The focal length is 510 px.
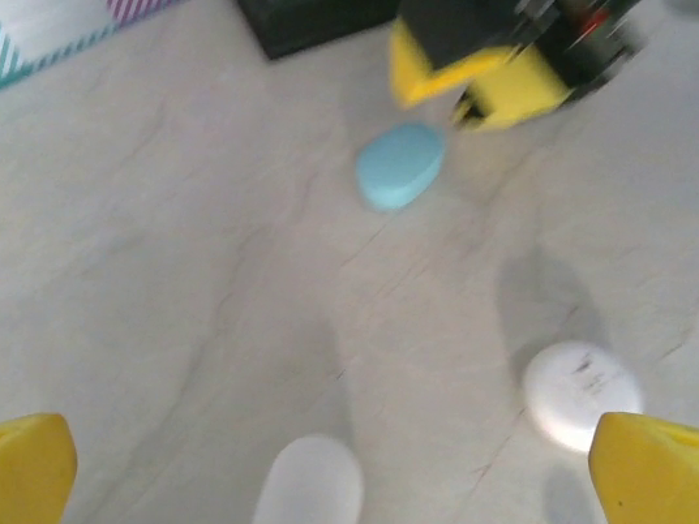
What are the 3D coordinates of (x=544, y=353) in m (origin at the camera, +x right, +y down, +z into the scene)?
(0.092, 0.043, 0.246)

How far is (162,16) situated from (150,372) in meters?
0.341

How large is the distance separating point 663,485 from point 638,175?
0.287 meters

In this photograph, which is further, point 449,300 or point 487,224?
point 487,224

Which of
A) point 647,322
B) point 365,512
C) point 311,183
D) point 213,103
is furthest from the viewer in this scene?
point 213,103

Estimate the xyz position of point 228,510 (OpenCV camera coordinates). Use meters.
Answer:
(-0.055, 0.113, 0.232)

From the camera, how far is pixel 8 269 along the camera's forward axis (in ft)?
1.020

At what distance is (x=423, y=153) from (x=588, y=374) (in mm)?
150

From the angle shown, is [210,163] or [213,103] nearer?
[210,163]

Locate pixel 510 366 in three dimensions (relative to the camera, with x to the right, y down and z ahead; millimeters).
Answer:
(80, 52, 259)

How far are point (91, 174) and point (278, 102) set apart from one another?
14.3 centimetres

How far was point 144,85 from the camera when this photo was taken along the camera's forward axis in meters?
0.398

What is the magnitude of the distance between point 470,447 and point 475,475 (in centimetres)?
1.2

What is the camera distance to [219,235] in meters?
0.314

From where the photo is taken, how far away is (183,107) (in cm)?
38.0

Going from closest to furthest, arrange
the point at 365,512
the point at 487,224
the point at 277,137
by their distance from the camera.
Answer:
the point at 365,512, the point at 487,224, the point at 277,137

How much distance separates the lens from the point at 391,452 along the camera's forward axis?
0.791 ft

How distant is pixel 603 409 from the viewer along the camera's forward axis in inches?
8.88

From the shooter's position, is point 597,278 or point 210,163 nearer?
point 597,278

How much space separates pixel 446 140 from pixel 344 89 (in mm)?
89

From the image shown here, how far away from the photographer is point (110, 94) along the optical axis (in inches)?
15.56

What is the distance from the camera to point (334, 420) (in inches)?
9.88

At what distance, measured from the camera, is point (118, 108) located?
386 millimetres
